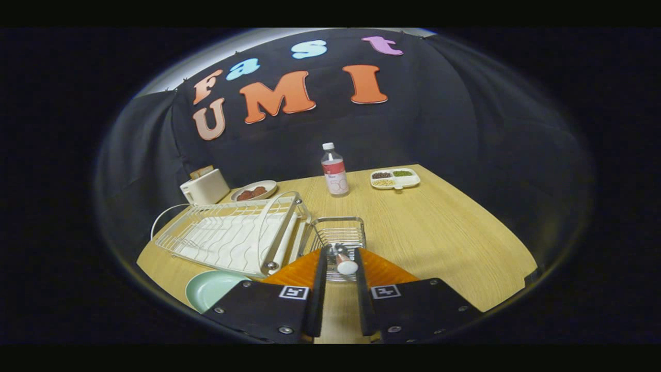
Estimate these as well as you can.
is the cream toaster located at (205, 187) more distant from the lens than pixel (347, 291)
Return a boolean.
true
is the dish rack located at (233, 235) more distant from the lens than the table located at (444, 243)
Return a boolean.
true
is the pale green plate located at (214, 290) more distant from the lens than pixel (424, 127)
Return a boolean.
false
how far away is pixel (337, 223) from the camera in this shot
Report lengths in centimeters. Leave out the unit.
38.5
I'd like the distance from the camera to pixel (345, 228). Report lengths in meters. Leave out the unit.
0.365
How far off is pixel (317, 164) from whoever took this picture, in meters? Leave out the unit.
0.724
